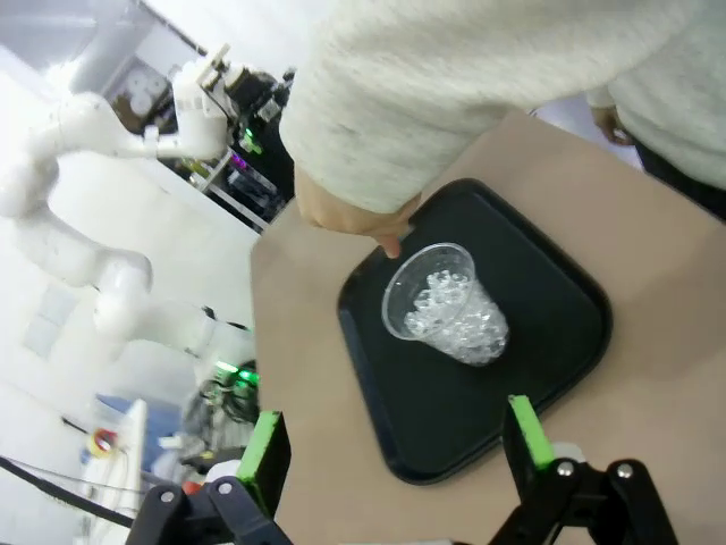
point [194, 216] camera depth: 1837 millimetres
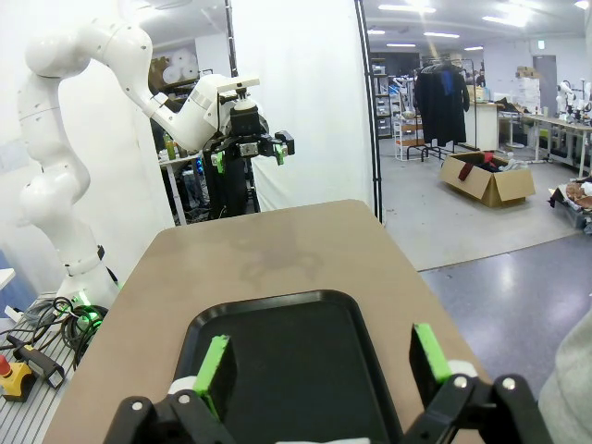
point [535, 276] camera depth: 1810 millimetres
